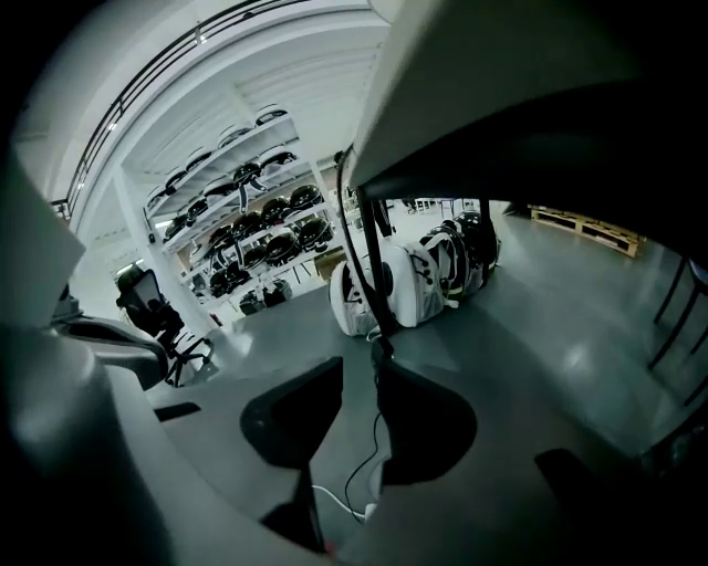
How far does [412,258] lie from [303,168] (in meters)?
1.414

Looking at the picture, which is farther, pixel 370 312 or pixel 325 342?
pixel 325 342

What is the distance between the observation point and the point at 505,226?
1.429 m

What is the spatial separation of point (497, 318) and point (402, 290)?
1.670 ft

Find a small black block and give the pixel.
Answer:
(381, 348)

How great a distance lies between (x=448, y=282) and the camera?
2.560 feet

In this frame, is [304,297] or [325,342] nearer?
[325,342]

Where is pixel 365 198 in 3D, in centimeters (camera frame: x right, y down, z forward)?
(1.8, -24.6, 48.2)

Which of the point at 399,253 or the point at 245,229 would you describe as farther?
the point at 245,229

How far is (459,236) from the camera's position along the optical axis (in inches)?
30.30

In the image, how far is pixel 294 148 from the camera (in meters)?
1.625

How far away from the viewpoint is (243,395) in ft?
2.602

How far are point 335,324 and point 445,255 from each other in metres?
0.794

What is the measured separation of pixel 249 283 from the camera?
5.131 ft

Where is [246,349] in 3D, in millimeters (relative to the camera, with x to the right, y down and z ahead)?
(-944, 591, 1180)

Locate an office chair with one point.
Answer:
[156,322]

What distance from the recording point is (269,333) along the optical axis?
128.1 centimetres

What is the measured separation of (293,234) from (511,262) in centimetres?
197.5

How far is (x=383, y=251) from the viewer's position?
0.873 metres
